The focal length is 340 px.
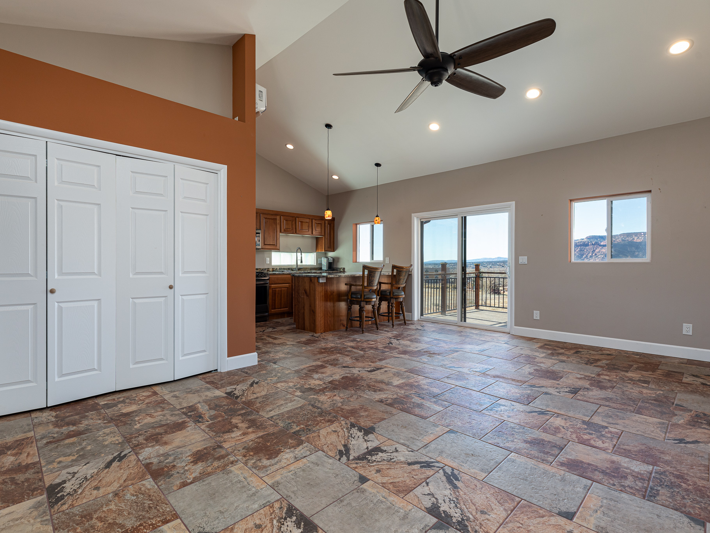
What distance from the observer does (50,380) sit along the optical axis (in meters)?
2.60

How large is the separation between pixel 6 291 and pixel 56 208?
0.70m

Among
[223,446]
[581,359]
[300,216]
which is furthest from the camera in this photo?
[300,216]

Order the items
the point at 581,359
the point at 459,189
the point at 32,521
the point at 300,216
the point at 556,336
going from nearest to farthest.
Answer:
1. the point at 32,521
2. the point at 581,359
3. the point at 556,336
4. the point at 459,189
5. the point at 300,216

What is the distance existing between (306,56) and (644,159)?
4563mm

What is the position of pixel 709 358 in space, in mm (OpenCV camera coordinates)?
(4096, 1066, 4076)

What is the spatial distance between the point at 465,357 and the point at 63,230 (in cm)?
421

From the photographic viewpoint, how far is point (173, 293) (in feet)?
10.6

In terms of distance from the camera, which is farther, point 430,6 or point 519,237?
point 519,237

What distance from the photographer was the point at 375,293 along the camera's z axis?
5941 millimetres

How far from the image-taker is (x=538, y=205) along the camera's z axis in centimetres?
531

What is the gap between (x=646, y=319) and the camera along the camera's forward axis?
4.46 meters

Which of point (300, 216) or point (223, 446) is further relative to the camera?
point (300, 216)

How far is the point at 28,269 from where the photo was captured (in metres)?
2.51

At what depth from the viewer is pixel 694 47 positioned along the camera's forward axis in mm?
3346

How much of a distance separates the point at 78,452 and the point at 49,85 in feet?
8.68

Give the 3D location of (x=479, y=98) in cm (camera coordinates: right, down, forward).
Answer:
(160, -216, 446)

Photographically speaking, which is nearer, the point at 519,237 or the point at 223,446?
the point at 223,446

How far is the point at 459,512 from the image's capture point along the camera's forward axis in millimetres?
1551

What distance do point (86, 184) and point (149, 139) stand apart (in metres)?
0.66

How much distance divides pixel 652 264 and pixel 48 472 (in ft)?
20.0

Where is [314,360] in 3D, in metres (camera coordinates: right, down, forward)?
(-0.48, 1.11, 4.04)

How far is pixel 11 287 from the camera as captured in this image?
2.45 meters
